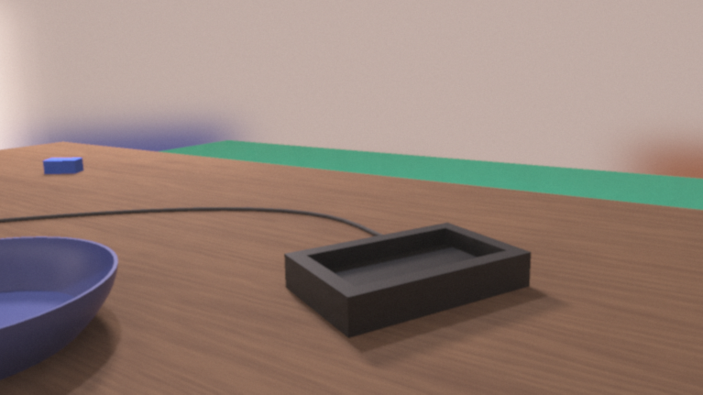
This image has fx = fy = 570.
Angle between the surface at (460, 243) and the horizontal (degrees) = 90
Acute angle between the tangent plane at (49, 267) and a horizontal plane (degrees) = 56
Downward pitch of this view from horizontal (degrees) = 13
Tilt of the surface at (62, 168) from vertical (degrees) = 0
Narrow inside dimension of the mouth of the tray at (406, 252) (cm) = 4.9
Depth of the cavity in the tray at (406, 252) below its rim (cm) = 1.0
